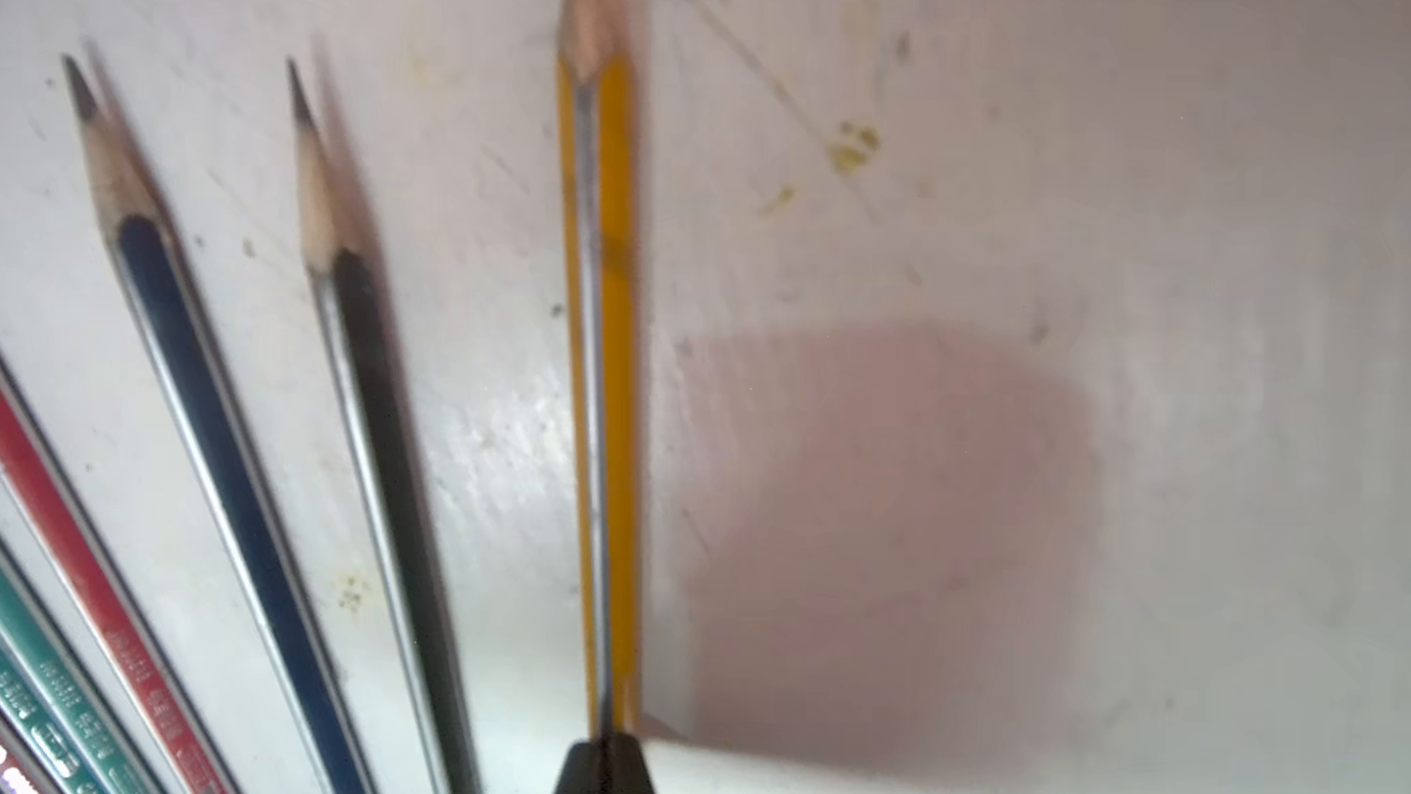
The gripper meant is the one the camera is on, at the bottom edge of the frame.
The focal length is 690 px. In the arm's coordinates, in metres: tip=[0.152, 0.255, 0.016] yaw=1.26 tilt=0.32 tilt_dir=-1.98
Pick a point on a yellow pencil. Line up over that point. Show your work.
Yellow pencil: at (592, 56)
Going straight down, the gripper lands at: (630, 735)
Gap right in the picture ≈ -0.005 m
Gap up in the picture ≈ 0.084 m
Picture right, in the arm's axes = (cos(yaw), sin(yaw)) = (cos(1.26), sin(1.26)) = (0.306, 0.952)
Picture up, in the arm's axes = (-sin(yaw), cos(yaw)) = (-0.952, 0.306)
Move = gap right · picture right + gap up · picture up = -0.005 · (0.306, 0.952) + 0.084 · (-0.952, 0.306) = (-0.081, 0.021) m
Goal = tip + move = (0.152, 0.255) + (-0.081, 0.021) = (0.071, 0.276) m
Length of the move = √((-0.081)² + 0.021²) = 0.084 m
Lined up before the move (within 0.02 m)? 0.084 ≥ 0.02, so no
